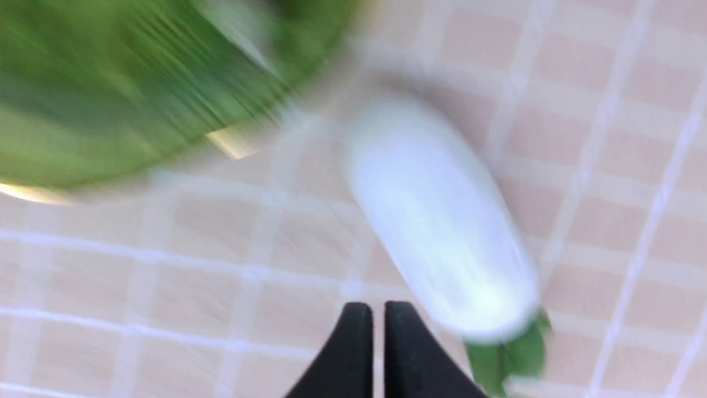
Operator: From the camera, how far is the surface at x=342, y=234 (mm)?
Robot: Estimated at 267 millimeters.
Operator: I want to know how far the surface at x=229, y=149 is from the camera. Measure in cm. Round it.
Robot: Its depth is about 26 centimeters.
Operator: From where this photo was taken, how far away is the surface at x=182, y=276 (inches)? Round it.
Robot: It's roughly 10 inches from the lens.
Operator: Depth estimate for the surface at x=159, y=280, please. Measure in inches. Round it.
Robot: The surface at x=159, y=280 sits about 10 inches away.
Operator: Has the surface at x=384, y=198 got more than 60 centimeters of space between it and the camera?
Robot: No
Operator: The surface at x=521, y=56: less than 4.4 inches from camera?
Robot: No
